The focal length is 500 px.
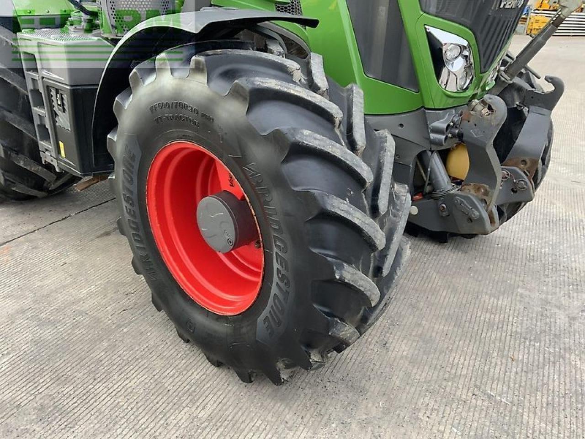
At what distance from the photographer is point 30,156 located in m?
2.80

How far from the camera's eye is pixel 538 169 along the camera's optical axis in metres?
2.71

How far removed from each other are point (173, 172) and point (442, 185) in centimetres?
133

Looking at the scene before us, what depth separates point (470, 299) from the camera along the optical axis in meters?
2.43

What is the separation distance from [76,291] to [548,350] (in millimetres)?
2101

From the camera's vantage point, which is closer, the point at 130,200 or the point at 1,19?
the point at 130,200

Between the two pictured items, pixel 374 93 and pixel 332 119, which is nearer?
pixel 332 119

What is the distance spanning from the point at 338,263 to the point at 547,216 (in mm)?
2553

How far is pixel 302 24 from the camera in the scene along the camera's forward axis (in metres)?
1.65

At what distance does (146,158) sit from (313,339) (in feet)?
2.76

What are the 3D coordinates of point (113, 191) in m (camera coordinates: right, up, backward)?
(-0.71, 0.11, -1.97)

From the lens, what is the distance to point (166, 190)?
1900 mm

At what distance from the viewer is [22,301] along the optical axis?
7.32ft

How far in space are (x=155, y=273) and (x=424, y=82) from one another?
1347 mm

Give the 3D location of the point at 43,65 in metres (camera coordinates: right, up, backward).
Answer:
(-1.10, 0.68, -2.21)

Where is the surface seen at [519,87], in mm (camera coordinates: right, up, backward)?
(1242, 723, -2734)

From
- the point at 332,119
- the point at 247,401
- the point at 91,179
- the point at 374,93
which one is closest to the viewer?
the point at 332,119

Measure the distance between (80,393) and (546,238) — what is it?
8.85 ft

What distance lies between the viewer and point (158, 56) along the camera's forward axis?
1588mm

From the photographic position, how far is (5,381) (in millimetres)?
1794

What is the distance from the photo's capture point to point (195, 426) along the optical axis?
165cm

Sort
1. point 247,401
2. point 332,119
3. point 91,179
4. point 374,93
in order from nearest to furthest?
point 332,119 → point 247,401 → point 374,93 → point 91,179

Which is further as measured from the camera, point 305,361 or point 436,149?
point 436,149
